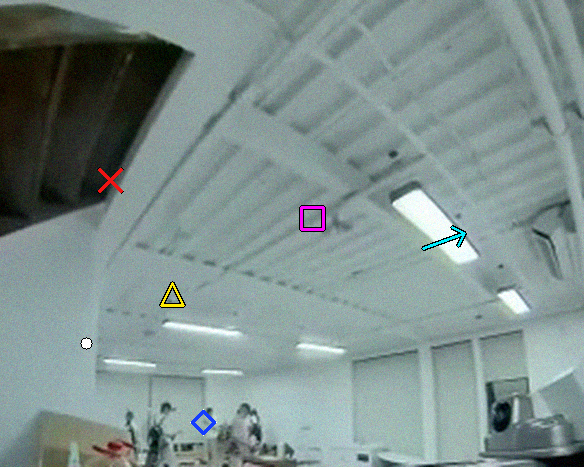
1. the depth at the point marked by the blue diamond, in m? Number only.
5.03
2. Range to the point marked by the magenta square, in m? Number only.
2.80
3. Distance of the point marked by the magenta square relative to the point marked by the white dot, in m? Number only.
1.95
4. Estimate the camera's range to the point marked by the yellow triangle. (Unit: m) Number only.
3.85
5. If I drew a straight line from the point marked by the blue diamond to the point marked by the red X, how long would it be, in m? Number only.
4.79
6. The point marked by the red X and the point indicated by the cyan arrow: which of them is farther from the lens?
point indicated by the cyan arrow
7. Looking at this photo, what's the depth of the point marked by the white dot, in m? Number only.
1.70
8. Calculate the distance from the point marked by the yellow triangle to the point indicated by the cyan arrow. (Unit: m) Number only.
3.10
